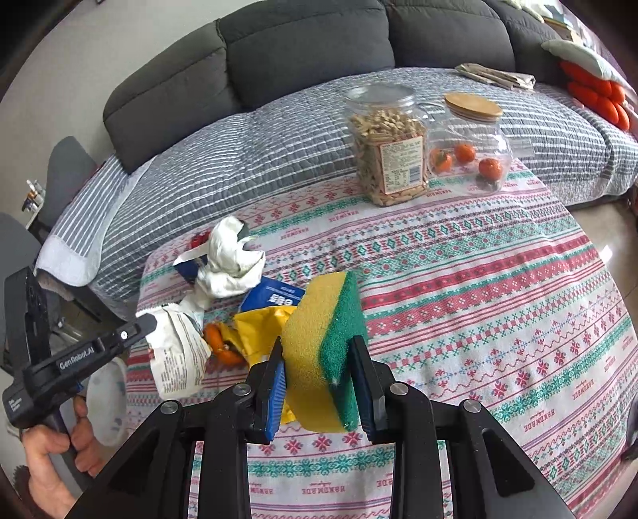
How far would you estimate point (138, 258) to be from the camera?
452 mm

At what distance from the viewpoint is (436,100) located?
1.199ft

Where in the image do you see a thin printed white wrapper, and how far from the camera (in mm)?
[179, 359], 199 mm

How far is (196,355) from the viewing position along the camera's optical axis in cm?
21.2

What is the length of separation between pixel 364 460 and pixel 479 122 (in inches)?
15.38

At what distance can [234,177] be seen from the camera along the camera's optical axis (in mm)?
399

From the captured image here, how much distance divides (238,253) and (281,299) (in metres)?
0.07

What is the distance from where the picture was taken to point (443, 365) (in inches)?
7.63

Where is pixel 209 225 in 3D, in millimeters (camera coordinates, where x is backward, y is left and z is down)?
(-390, 194, -95)

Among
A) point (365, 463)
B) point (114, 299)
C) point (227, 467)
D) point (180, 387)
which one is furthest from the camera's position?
point (114, 299)

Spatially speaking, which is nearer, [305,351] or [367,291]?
[305,351]

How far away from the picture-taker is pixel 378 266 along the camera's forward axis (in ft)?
0.88

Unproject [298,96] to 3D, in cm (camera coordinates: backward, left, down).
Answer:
(-58.1, 6.4, -54.6)

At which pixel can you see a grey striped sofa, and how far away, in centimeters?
[279, 131], 44.1 centimeters

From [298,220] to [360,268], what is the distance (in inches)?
5.08

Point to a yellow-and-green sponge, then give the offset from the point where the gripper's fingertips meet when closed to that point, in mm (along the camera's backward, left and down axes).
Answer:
[323, 355], offset (35, 0, -7)

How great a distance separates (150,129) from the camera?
1.981 ft

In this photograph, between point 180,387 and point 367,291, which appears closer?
point 180,387

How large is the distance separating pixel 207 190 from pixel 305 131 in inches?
8.33

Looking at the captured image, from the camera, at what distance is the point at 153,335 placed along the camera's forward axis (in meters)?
0.19
